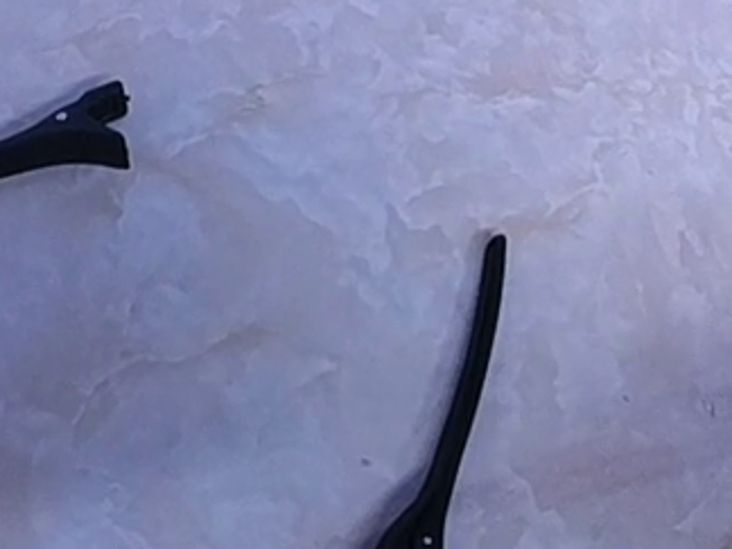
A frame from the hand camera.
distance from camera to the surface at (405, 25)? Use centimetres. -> 26.6 cm
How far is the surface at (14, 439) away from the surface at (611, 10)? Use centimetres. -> 26.1 cm
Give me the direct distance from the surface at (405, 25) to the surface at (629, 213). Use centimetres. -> 10.1 cm
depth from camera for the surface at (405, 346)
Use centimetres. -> 23.4 cm
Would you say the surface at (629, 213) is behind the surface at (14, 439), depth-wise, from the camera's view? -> yep
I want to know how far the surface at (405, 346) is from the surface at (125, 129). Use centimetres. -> 10.6 cm
